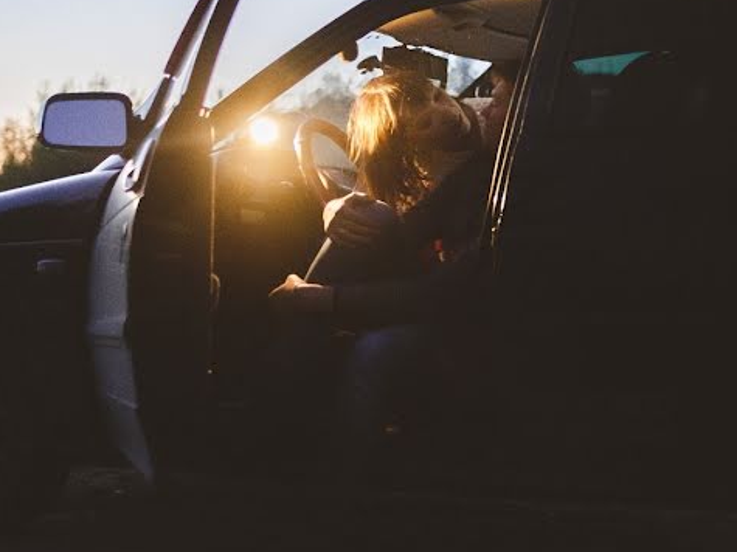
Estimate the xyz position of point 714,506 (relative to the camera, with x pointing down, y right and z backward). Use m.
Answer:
(0.57, 0.86, -2.91)

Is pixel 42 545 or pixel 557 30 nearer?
pixel 557 30

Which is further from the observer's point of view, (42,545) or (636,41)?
(42,545)

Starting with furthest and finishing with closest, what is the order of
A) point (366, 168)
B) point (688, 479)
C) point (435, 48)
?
point (435, 48) → point (366, 168) → point (688, 479)

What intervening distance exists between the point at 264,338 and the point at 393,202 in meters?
0.58

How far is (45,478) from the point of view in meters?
3.82

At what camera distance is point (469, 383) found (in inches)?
118

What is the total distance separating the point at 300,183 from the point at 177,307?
3.03 ft

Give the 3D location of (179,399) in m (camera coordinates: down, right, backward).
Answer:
(0.32, -0.50, -3.00)

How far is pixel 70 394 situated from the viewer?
3577mm

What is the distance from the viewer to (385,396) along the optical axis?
3077 mm

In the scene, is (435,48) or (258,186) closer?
(258,186)

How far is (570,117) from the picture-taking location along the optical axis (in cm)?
298

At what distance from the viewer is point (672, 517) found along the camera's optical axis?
3.02m

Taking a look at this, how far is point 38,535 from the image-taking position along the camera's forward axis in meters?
4.01

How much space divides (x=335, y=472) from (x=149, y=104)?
4.10 feet

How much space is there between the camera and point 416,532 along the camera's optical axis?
4148mm

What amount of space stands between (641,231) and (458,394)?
62cm

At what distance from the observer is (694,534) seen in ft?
13.8

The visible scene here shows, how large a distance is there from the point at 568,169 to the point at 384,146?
70cm

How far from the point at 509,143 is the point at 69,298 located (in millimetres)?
1533

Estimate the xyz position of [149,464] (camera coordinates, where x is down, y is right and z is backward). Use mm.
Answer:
(489, -569, -2984)

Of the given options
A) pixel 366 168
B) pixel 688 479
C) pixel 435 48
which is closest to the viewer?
pixel 688 479
